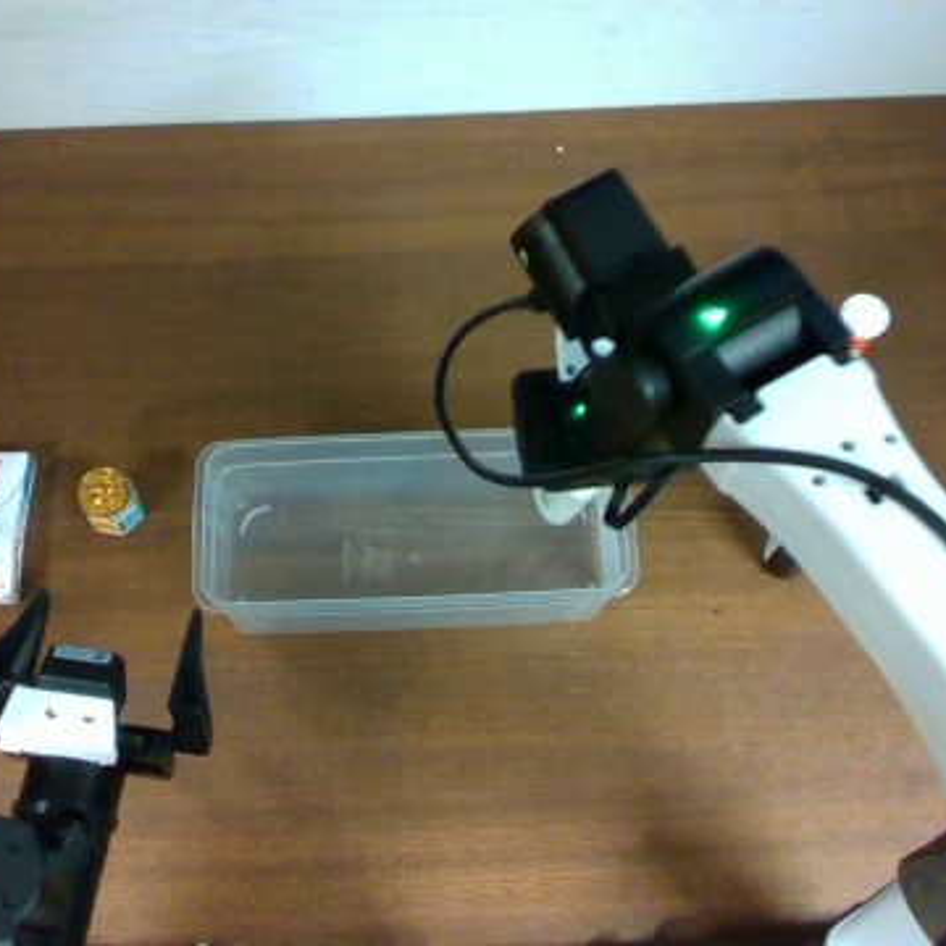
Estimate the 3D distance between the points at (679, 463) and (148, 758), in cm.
34.7
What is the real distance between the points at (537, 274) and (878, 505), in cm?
20.5
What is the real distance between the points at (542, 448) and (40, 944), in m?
0.37
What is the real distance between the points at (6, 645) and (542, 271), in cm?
39.5
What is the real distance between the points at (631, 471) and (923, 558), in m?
0.23
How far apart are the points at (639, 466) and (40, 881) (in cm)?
37.6
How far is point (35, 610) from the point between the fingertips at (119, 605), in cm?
5.1
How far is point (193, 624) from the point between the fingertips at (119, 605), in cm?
5.2
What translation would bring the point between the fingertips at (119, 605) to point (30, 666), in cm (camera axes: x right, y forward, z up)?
-5.5, -0.4, -3.8
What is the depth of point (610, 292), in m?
0.54
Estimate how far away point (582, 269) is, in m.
0.56
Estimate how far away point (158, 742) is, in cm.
69.6
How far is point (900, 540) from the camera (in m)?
0.45
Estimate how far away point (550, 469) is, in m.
0.65
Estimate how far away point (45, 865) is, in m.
0.60
